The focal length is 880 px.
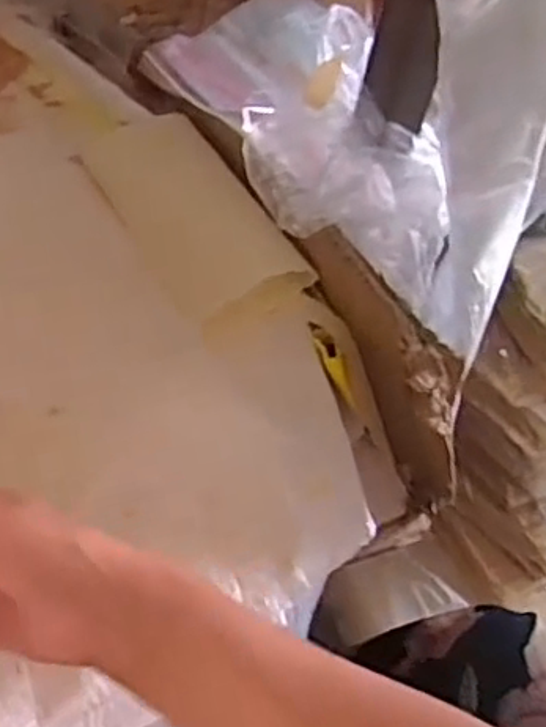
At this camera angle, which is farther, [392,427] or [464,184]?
[392,427]

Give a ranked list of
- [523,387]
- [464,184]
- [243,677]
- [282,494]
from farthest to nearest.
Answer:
[523,387] > [282,494] > [464,184] > [243,677]

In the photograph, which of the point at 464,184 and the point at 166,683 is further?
the point at 464,184

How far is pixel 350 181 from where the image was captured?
57.1cm

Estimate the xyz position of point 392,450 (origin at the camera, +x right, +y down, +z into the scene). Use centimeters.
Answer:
(8.7, 6.4, 66.8)

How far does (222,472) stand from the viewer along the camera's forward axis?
1.955ft

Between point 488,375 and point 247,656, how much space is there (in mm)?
556

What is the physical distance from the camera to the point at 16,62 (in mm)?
814

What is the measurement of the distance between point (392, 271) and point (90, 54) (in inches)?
17.07

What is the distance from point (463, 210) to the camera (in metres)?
0.538

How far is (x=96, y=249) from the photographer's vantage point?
2.223ft

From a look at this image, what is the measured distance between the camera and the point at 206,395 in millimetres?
623

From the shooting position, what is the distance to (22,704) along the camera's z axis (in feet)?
1.523

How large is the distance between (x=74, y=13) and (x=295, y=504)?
0.581m

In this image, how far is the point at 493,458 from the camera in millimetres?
907

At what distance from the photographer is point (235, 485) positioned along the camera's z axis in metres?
0.594

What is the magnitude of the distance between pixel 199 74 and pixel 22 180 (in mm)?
174

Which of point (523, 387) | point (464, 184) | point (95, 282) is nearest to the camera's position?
point (464, 184)

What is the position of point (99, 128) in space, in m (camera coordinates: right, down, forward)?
(-0.157, -0.214, 0.782)

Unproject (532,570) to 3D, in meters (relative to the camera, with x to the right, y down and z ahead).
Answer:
(0.248, 0.199, 0.894)

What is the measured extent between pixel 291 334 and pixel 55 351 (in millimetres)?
173

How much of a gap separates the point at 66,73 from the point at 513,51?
1.593 ft

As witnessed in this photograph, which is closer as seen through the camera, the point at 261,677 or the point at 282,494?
the point at 261,677
